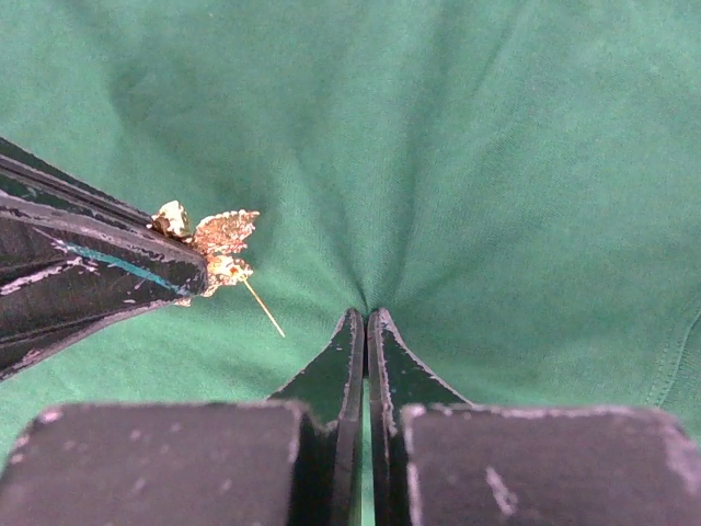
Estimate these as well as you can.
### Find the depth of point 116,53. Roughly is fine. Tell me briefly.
Along the camera's viewing axis, point 116,53 is 19 centimetres out.

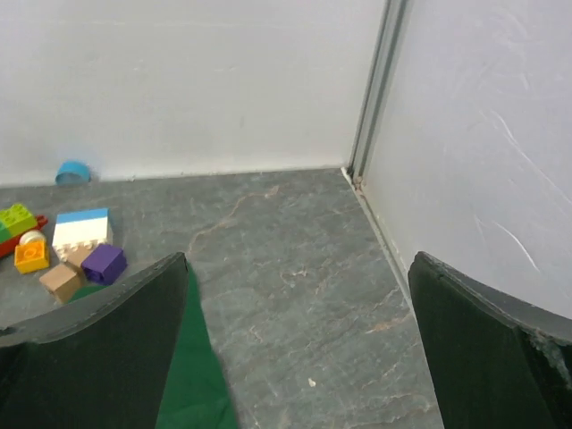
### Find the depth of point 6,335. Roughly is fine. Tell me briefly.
Along the camera's viewing axis, point 6,335 is 7 centimetres out.

